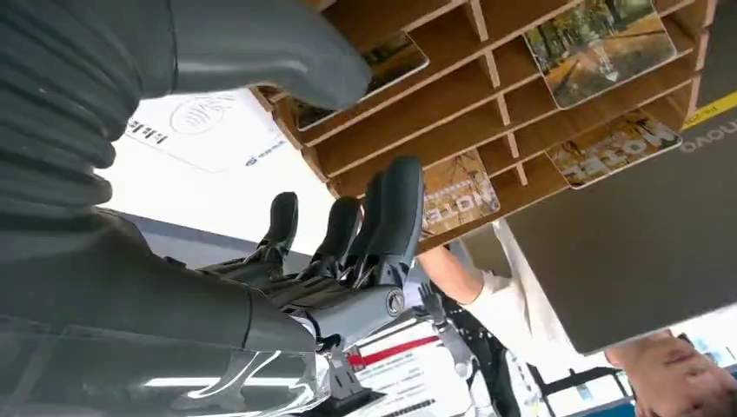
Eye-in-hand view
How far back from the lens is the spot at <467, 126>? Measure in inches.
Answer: 8.1
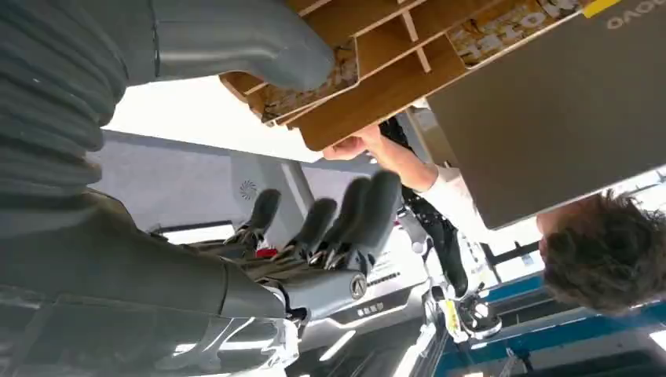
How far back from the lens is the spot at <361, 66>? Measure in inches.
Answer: 7.8
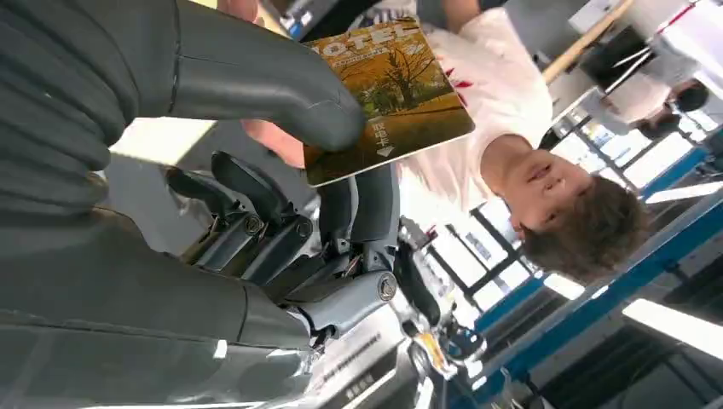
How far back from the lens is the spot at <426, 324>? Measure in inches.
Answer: 71.4
